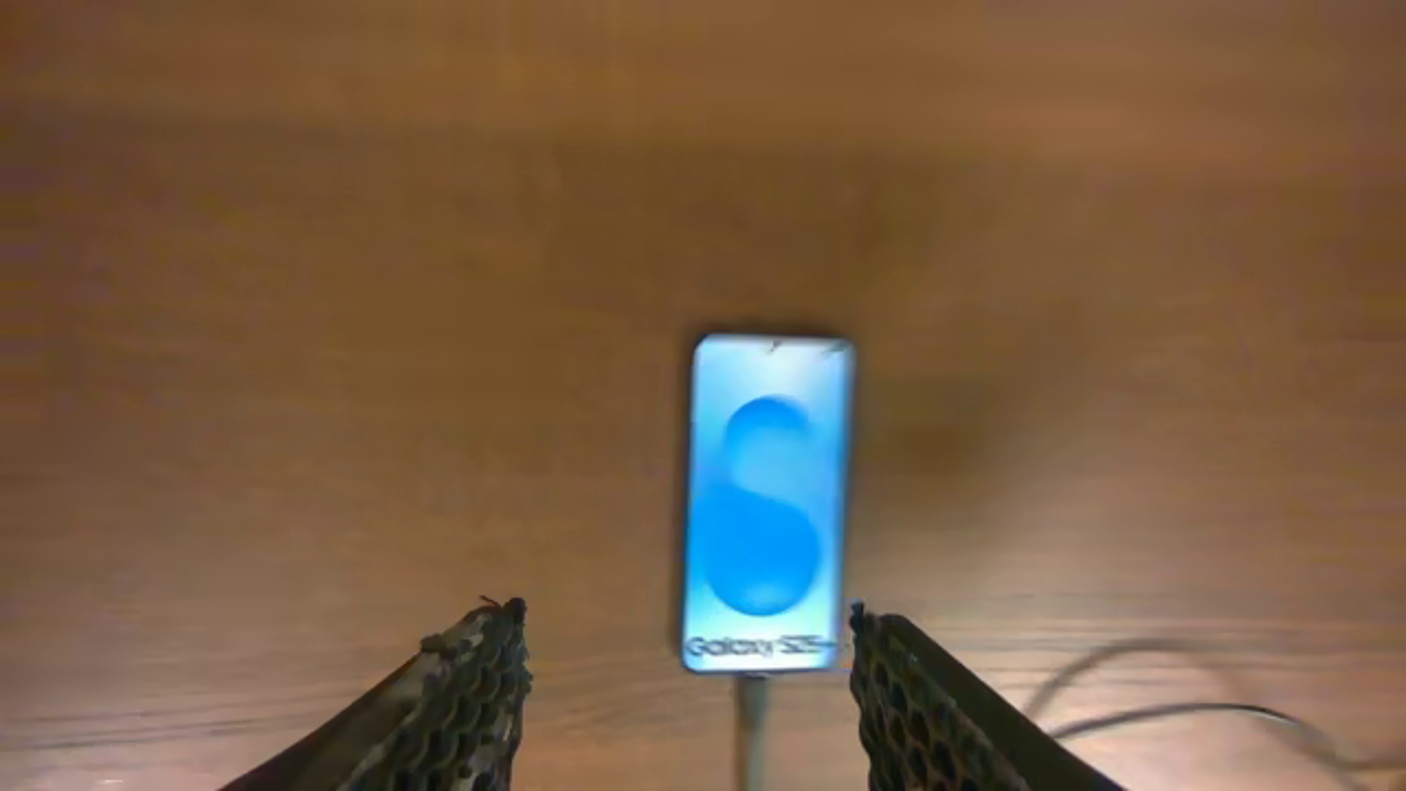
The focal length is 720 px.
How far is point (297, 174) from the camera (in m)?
0.297
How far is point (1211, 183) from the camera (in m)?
0.368
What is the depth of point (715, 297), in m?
0.329
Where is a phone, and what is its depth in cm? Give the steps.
Pixel: (774, 383)
Endpoints: (759, 672), (774, 338)
Size in the image = sqrt((774 - 759)**2 + (672 - 338)**2) = 334 px
True size ~ 15.6 cm
Distance from the camera = focal length * true size / size in the image = 720 * 15.6 / 334 = 33.6 cm
